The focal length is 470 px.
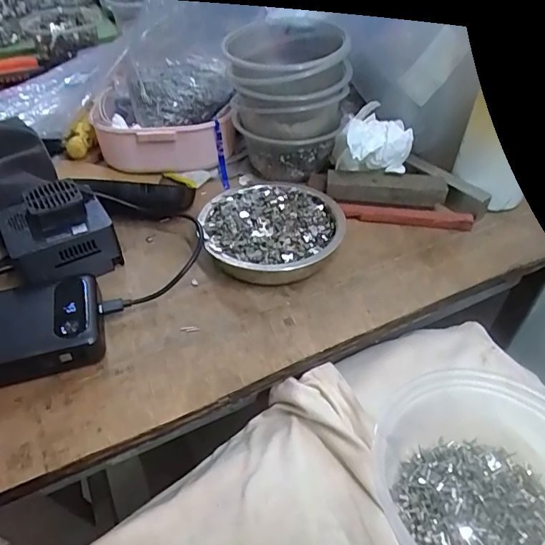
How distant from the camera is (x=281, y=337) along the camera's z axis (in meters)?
0.341

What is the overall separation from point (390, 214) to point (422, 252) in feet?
0.164

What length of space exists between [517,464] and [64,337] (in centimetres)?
30.5

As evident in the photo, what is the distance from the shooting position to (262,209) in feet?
1.337

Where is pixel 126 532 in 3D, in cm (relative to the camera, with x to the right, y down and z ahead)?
(-8.7, 15.5, 27.8)

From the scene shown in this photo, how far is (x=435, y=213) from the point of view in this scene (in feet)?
1.422

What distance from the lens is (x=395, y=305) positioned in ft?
1.183

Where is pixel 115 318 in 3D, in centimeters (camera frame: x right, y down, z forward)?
(-12.0, 3.5, 35.4)

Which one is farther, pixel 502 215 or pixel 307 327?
pixel 502 215

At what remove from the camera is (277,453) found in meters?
0.307

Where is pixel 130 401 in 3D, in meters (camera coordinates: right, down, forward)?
(-0.093, 0.085, 0.305)

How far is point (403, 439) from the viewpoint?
12.17 inches

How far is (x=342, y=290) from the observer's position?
0.378m

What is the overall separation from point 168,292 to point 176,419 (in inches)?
4.27

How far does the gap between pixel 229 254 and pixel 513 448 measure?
241 mm

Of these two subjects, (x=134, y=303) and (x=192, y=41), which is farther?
(x=192, y=41)

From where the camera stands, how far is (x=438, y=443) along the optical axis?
30.8cm

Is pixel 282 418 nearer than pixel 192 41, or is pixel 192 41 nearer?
pixel 282 418

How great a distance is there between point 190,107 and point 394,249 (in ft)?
0.802

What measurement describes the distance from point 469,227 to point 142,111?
0.333 meters

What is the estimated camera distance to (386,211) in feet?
1.425

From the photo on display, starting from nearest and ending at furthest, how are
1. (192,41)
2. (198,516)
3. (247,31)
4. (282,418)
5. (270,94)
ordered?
(198,516), (282,418), (270,94), (247,31), (192,41)

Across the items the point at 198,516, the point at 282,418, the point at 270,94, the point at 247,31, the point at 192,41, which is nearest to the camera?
the point at 198,516
